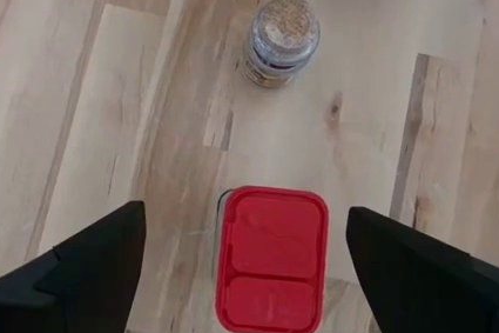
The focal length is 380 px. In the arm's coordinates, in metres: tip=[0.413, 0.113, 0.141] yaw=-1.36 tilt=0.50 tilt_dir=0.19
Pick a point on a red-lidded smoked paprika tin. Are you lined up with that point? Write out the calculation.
Red-lidded smoked paprika tin: pixel (272, 218)
Going straight down, the gripper lands at: (233, 216)
Gap right in the image ≈ 0.017 m
Gap up in the image ≈ -0.001 m
Image right, in the arm's axes = (cos(yaw), sin(yaw)) = (cos(-1.36), sin(-1.36)) = (0.209, -0.978)
Image up, in the arm's axes = (-sin(yaw), cos(yaw)) = (0.978, 0.209)
Move = gap right × image right + gap up × image up = 0.017 × (0.209, -0.978) + (-0.001) × (0.978, 0.209) = (0.003, -0.017) m
Target = tip + move = (0.413, 0.113) + (0.003, -0.017) = (0.416, 0.096) m
Distance to move = √(0.003² + (-0.017)²) = 0.017 m
Lined up (within 0.02 m)? 0.017 < 0.02, so yes
